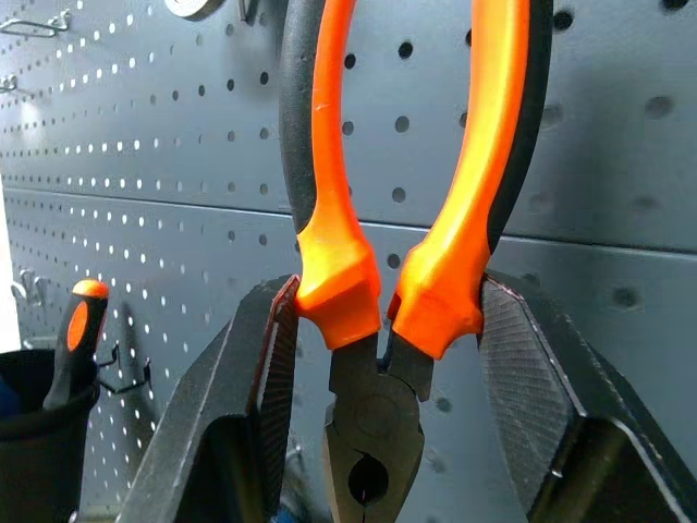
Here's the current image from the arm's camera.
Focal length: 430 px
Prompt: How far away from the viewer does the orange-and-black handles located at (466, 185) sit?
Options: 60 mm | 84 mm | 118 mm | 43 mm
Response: 84 mm

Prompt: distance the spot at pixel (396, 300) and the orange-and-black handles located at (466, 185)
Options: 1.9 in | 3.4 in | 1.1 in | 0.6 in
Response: 1.1 in

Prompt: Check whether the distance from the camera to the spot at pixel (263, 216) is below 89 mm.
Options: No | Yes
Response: No

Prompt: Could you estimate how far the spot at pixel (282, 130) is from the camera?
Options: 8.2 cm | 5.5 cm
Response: 8.2 cm

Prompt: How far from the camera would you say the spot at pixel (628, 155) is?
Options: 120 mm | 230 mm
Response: 120 mm

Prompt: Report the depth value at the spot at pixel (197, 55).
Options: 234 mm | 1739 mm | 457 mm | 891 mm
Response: 234 mm

